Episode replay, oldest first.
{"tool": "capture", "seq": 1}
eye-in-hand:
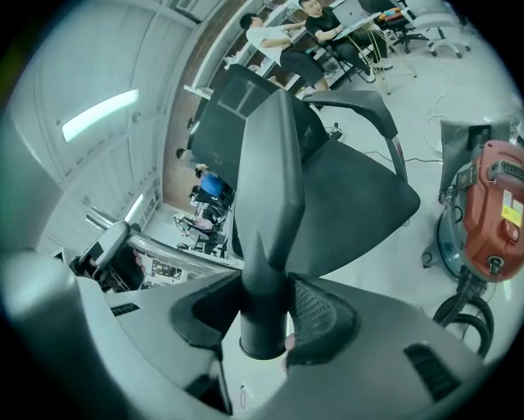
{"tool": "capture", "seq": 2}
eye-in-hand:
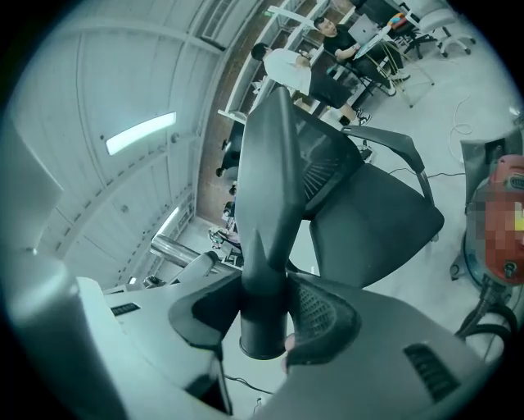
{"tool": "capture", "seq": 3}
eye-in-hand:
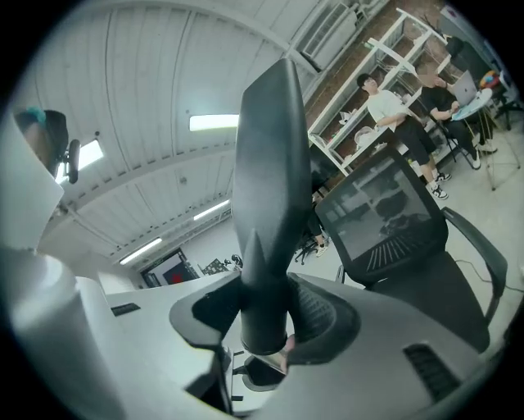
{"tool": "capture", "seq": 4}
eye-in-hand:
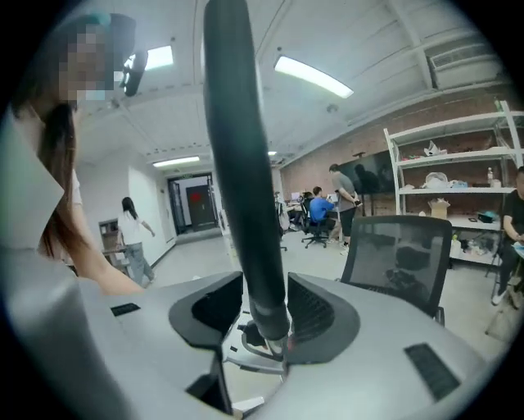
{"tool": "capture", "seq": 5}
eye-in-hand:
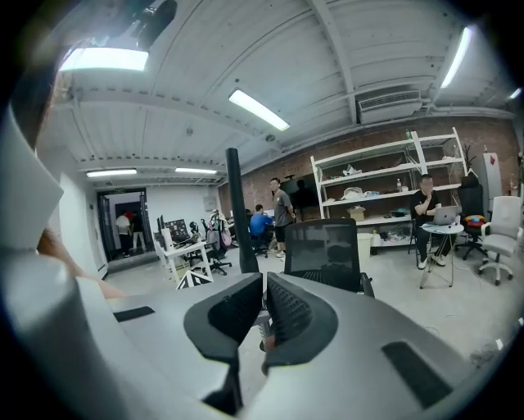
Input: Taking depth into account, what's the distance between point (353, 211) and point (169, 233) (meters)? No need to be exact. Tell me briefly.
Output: 3.0 m
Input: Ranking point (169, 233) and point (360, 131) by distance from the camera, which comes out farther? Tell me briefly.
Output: It would be point (360, 131).
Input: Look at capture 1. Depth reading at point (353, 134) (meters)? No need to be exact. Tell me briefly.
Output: Depth: 0.9 m.
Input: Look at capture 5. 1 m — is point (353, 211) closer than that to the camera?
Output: no
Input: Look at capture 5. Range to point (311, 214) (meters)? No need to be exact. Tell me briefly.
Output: It's 3.1 m away.
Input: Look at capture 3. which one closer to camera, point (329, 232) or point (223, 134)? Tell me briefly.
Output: Point (329, 232) is closest.
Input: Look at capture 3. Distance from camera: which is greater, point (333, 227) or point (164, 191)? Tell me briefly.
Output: Point (164, 191) is more distant.
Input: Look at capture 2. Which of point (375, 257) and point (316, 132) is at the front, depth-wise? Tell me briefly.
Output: Point (375, 257), it seems.
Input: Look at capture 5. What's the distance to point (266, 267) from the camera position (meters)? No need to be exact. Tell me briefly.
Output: Close to 2.4 m.
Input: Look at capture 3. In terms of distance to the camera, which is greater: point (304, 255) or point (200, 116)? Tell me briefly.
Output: The farther one is point (304, 255).
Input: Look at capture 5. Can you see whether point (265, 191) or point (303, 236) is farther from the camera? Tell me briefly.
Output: Point (265, 191).
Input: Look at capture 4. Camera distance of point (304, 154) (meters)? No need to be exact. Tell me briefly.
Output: Looks like 4.0 m.
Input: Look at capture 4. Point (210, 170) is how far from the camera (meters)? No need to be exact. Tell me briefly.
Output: Roughly 4.7 m from the viewpoint.
